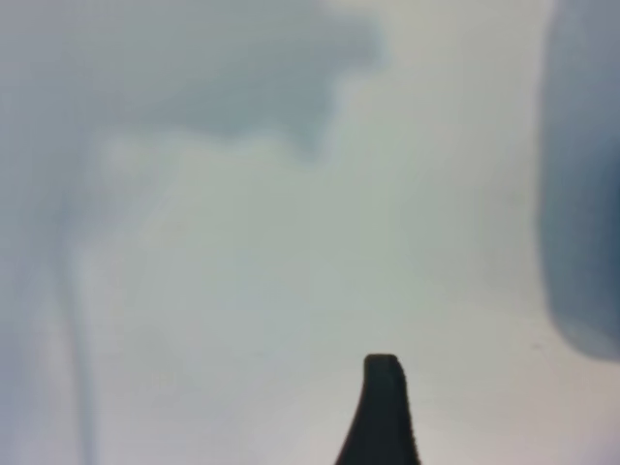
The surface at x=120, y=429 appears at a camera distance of 293 millimeters.
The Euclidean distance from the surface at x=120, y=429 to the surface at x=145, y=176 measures 147 millimeters.
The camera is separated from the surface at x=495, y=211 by 315 millimeters.
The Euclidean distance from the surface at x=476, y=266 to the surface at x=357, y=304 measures 78 millimeters.
